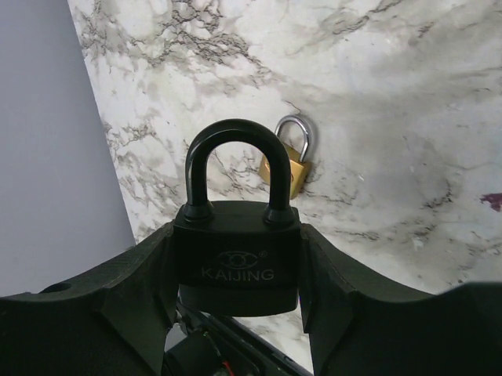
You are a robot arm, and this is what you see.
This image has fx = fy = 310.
Would getting the shackle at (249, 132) to the brass padlock at (300, 168) involve moving it closer to the camera or farther from the camera?
farther

Is the 2 cm finger gap wide enough to fit the black padlock at (238, 247)? True or false?
False.

Which way does the black padlock at (238, 247) need to move relative to the camera to reach the brass padlock at (300, 168), farther or closer?
farther

In this photo, which way must the black padlock at (238, 247) travel vertically to reach the brass padlock at (300, 168): up or down?
up

